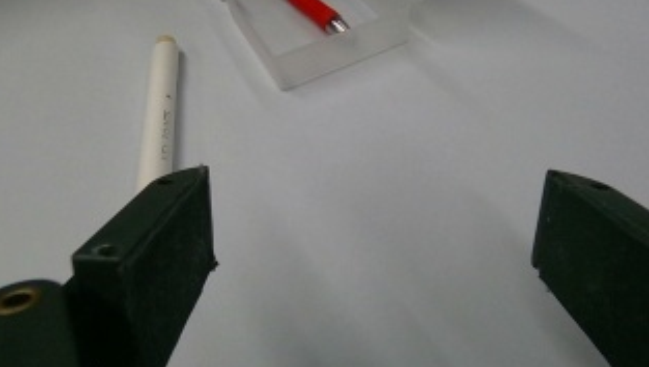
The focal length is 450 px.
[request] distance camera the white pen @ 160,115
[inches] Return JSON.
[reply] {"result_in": 8}
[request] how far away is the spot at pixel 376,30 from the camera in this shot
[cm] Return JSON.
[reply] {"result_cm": 20}
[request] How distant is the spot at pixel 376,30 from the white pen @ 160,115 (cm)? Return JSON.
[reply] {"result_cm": 10}
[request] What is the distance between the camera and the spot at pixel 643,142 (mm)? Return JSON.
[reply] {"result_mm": 165}
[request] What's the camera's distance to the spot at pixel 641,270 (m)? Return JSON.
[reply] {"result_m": 0.07}
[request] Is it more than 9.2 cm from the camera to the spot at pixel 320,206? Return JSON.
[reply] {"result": true}
